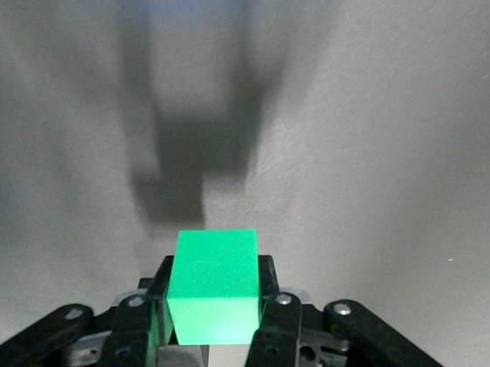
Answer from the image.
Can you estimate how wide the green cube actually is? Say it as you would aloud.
three centimetres
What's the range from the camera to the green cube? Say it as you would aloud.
thirteen centimetres
